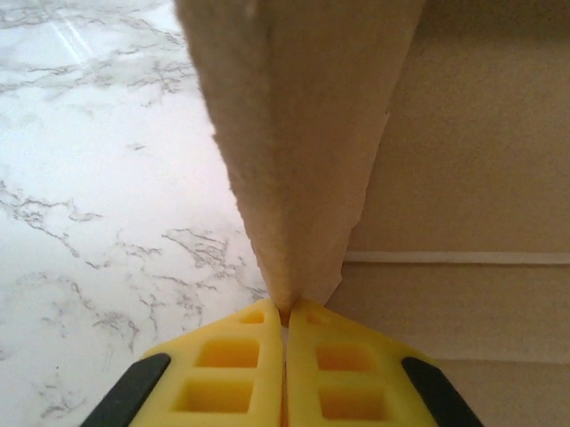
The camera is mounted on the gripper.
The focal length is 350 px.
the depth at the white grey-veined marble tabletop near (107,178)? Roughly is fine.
It's about 21 cm away.
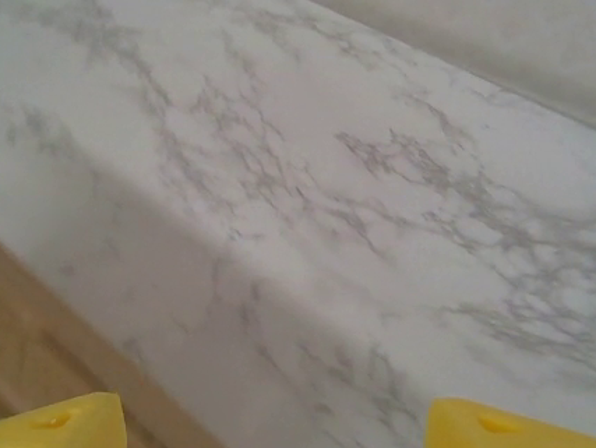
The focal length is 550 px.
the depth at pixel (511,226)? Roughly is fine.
It's about 48 cm away.
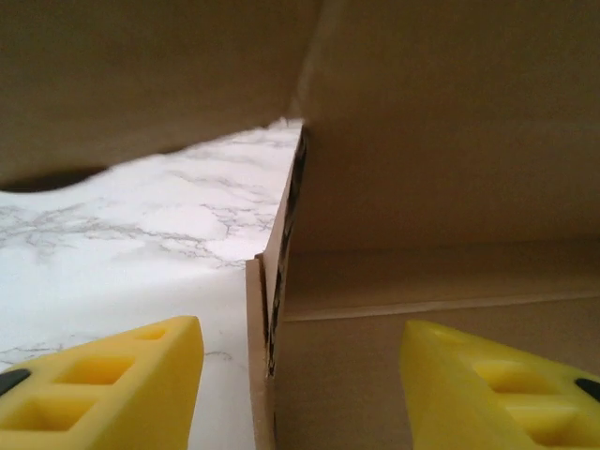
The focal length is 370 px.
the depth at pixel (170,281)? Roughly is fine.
It's about 26 cm away.
